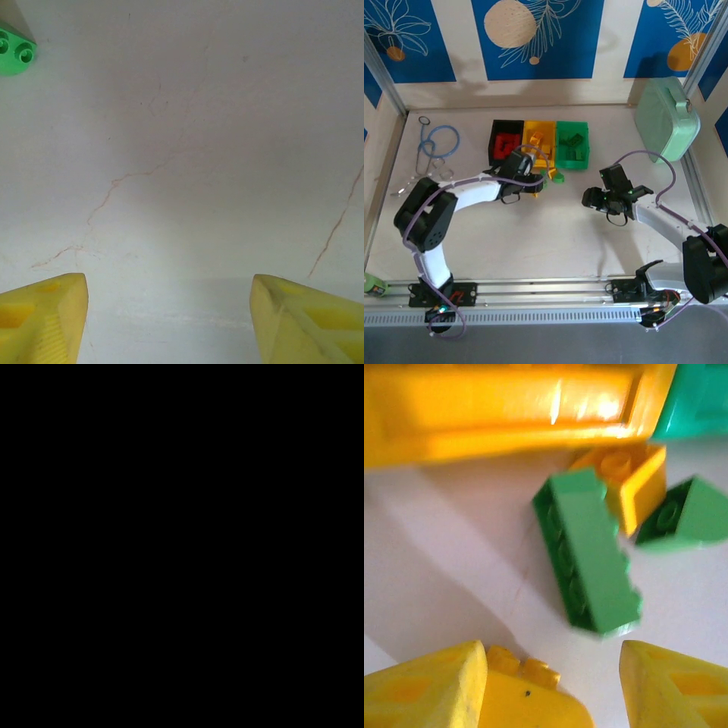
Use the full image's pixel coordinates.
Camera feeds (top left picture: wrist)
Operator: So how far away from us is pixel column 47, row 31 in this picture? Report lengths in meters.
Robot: 0.166 meters
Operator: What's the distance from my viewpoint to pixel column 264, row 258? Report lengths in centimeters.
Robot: 13.7 centimeters
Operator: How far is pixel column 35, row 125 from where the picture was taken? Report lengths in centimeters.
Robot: 17.3 centimeters
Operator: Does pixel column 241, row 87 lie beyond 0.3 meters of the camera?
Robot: No
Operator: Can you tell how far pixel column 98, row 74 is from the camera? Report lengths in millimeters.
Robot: 157 millimeters
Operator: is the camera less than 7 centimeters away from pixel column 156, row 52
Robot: No
